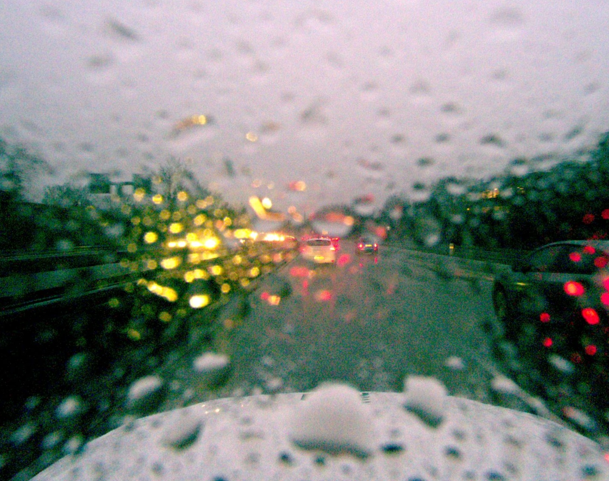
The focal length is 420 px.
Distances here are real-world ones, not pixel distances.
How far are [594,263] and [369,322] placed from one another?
11.7 ft

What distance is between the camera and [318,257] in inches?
771

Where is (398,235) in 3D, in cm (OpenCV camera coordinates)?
(1432, -77, 6227)

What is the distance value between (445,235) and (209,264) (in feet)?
76.4

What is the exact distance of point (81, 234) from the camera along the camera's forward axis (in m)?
34.2

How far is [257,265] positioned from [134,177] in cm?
2305

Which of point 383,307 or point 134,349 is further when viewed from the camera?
point 383,307

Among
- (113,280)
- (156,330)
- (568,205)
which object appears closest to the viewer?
(156,330)

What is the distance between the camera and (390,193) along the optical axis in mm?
62078

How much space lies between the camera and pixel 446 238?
3176 cm

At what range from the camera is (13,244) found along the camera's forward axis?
28.9 meters

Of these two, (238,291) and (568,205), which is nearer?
(238,291)

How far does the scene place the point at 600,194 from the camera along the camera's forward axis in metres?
36.8

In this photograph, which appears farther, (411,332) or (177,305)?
(177,305)

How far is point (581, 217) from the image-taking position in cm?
4235

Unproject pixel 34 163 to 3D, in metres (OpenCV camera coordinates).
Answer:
(-27.62, -7.77, 44.37)

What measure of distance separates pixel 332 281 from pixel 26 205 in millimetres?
36654

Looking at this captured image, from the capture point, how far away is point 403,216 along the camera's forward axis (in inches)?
2448

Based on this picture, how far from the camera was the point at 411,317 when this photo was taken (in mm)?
7763

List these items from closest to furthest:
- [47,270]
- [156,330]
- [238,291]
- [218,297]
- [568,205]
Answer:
[47,270]
[156,330]
[218,297]
[238,291]
[568,205]

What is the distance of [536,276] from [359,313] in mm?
3330

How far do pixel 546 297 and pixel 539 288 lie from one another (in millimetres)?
161

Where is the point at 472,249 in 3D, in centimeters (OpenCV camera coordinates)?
(1495, 82, 3619)
